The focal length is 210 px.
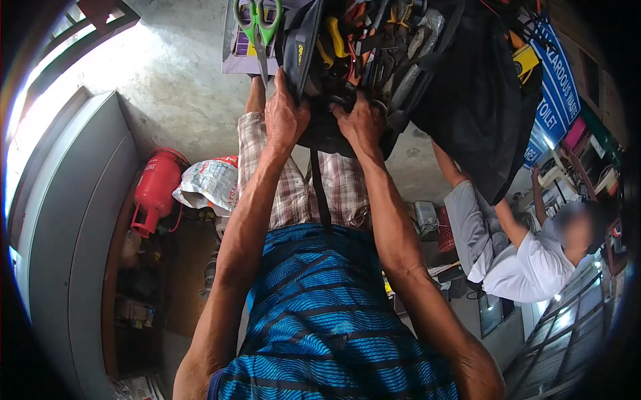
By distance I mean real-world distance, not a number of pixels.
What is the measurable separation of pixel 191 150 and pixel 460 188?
1.611 m

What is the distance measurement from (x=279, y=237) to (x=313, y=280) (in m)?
0.175

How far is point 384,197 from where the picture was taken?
0.329 metres

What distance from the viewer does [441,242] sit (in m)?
2.120

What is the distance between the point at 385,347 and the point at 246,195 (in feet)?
0.955

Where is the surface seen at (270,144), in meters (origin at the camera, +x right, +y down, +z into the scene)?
(-0.086, -0.091, 0.330)

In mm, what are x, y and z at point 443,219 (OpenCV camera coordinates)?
(1443, 251, 2108)

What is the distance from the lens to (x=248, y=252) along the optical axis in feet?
1.022

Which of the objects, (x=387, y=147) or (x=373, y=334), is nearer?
(x=373, y=334)

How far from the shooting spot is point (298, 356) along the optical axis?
151 mm

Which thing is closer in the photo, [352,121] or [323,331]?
[323,331]

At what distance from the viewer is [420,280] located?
285 mm

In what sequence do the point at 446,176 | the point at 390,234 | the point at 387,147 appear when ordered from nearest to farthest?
the point at 390,234 → the point at 387,147 → the point at 446,176

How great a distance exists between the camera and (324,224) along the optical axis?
0.403 metres

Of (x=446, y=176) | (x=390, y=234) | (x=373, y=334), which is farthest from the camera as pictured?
(x=446, y=176)

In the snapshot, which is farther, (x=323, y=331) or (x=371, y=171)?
(x=371, y=171)

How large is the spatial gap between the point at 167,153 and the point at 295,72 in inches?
48.69

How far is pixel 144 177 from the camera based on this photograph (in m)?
0.904

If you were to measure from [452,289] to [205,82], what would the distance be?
10.304 feet

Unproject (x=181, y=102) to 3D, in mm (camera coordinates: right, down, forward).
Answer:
(-778, -531, 848)

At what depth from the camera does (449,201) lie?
92.8cm

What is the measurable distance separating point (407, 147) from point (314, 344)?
1390mm

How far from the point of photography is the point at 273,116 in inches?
12.58
